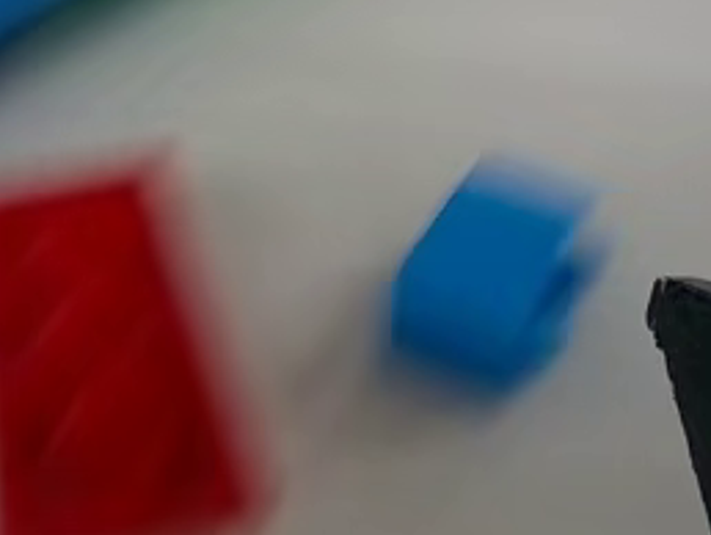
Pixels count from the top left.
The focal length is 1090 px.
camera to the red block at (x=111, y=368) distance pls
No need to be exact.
14 centimetres
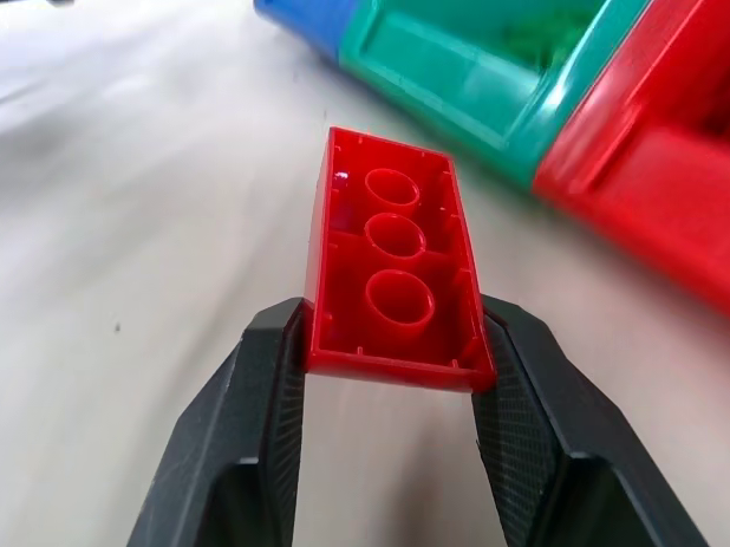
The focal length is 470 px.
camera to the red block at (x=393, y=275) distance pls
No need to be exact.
8 centimetres
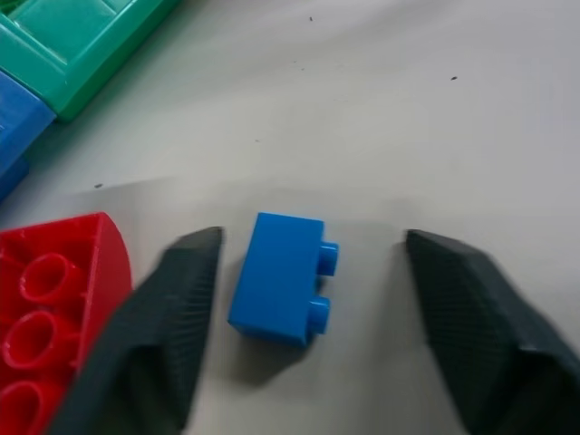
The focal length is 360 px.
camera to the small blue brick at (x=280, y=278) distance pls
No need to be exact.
10 centimetres
